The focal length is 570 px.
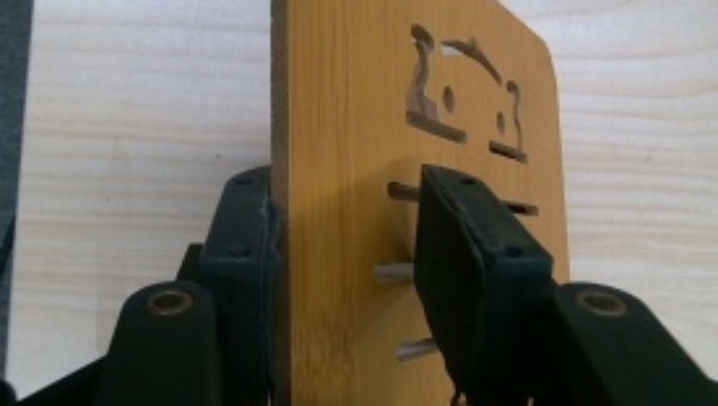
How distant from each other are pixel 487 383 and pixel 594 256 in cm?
13.7

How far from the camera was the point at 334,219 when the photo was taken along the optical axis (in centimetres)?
9.3

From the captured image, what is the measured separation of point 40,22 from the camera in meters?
0.176

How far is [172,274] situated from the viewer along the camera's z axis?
176 millimetres

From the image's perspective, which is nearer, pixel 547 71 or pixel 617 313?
pixel 617 313

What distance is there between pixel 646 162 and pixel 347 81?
0.154 m

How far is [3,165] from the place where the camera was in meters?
0.733

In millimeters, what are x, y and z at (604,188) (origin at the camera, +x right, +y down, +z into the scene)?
(86, -5, 208)

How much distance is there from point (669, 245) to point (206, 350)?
0.635ft

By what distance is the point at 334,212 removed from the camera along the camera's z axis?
0.305ft

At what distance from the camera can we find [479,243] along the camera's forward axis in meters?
0.082

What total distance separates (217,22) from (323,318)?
133mm

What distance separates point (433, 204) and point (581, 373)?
0.038m

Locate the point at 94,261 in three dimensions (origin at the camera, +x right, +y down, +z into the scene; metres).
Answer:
(-0.084, 0.019, 0.172)

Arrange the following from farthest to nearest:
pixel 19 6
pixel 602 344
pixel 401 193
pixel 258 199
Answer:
pixel 19 6 > pixel 401 193 > pixel 258 199 > pixel 602 344

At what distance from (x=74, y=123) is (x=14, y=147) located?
68.4 centimetres

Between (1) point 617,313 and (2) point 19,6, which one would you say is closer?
(1) point 617,313

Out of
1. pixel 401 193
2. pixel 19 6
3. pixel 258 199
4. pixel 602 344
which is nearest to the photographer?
pixel 602 344

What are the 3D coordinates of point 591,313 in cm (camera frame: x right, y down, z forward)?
(2.9, 1.4, 7.3)

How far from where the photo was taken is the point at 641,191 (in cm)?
21.0

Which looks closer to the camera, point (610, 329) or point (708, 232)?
point (610, 329)

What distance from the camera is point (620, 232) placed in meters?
0.207

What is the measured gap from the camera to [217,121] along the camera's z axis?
0.184 m
